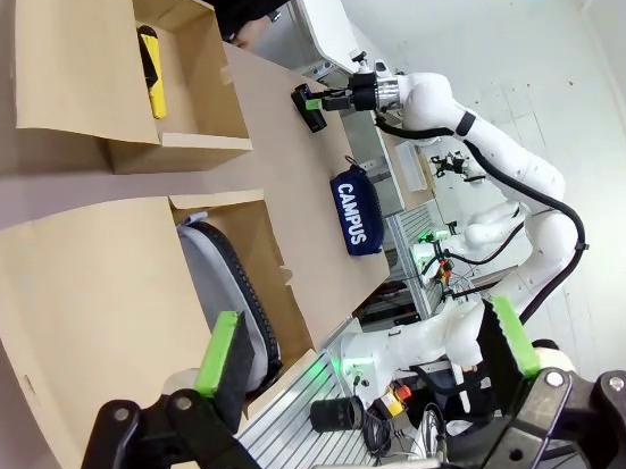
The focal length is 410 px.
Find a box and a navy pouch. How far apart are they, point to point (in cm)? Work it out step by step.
Box: at (81, 3), depth ≈ 29.6 cm
Navy pouch: at (353, 191), depth ≈ 102.0 cm
Offset in the image plane ≈ 30.8 cm
Depth offset = 102.0 − 29.6 = 72.4 cm
Total distance = √(offset in the image plane² + depth offset²) = √(30.8² + 72.4²) = 78.7 cm
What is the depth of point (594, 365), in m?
2.916
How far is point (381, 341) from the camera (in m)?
1.056
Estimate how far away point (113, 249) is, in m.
0.311
